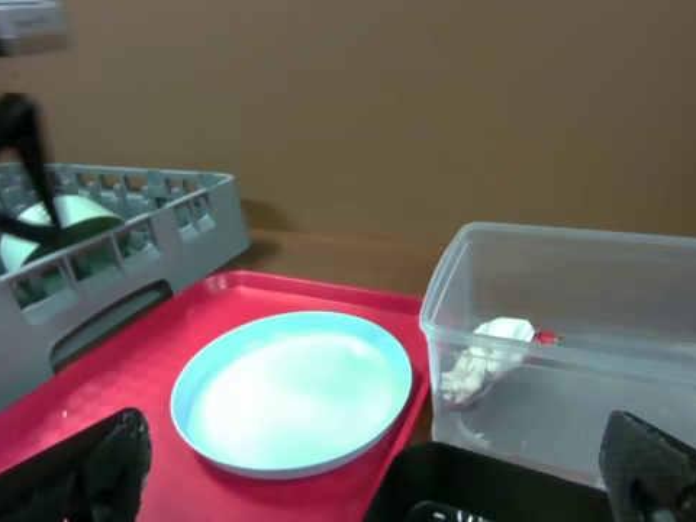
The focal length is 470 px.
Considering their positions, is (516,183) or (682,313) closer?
(682,313)

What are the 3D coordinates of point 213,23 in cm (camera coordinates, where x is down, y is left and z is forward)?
(-31.4, 17.6, 62.9)

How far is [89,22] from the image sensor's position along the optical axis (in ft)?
2.30

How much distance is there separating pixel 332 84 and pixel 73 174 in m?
0.46

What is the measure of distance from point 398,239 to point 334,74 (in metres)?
0.23

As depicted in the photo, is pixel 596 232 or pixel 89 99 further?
pixel 89 99

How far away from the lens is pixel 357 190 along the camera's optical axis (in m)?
0.65

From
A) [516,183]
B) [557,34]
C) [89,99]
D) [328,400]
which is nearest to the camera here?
[328,400]

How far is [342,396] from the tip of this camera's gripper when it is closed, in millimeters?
288

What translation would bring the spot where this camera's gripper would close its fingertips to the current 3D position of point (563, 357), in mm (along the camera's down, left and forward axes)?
(17, -110, 151)

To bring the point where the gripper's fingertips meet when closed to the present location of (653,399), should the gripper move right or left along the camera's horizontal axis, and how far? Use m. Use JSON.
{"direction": "right", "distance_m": 0.157}

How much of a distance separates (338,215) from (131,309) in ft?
0.99

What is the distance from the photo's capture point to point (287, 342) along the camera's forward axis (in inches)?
17.47

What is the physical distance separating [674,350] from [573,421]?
200mm

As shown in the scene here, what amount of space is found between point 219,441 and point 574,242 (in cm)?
32.1

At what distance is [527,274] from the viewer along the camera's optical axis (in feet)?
1.35

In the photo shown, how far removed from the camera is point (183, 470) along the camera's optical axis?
323mm

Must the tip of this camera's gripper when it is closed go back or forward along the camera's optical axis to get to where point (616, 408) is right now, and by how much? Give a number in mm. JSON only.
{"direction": "forward", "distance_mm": 155}

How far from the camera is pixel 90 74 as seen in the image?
74.2cm

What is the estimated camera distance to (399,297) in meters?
0.48

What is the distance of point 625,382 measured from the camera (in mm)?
240

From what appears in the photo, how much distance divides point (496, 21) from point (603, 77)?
131mm

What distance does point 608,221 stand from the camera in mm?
544

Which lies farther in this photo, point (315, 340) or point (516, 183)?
point (516, 183)

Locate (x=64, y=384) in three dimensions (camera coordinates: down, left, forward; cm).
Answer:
(10.4, 23.7, 40.6)

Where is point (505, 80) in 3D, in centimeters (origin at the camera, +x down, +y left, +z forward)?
(-20.5, -18.0, 52.3)

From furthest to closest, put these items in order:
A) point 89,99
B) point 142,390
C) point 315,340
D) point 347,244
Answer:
1. point 89,99
2. point 347,244
3. point 315,340
4. point 142,390
